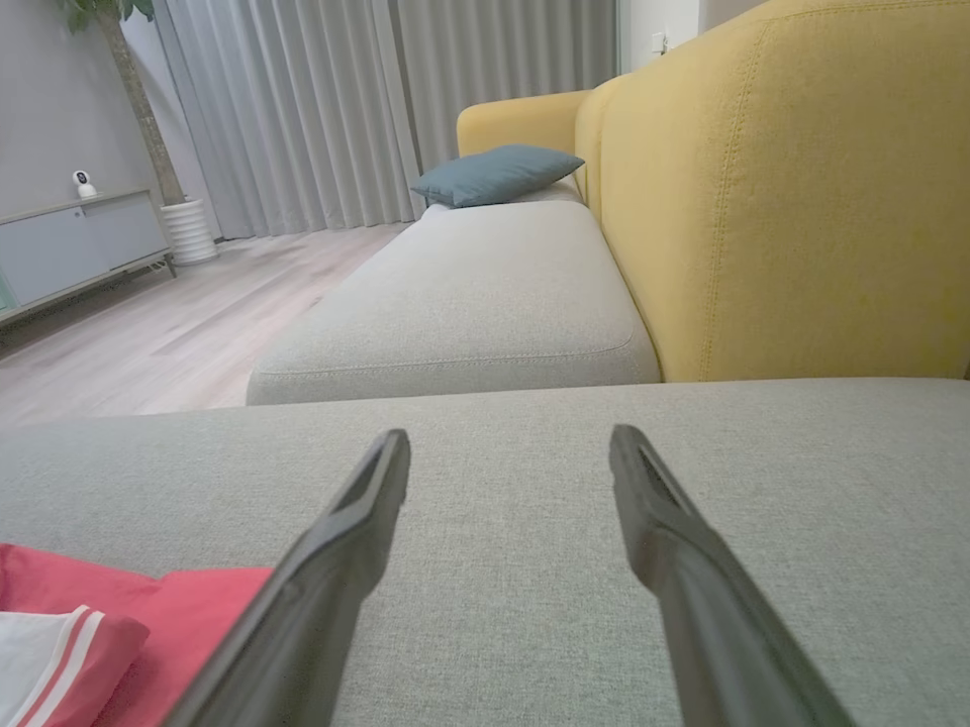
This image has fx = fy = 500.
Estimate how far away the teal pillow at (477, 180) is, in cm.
172.2
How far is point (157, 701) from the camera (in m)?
0.19
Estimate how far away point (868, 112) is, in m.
0.41
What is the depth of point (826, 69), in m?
0.40
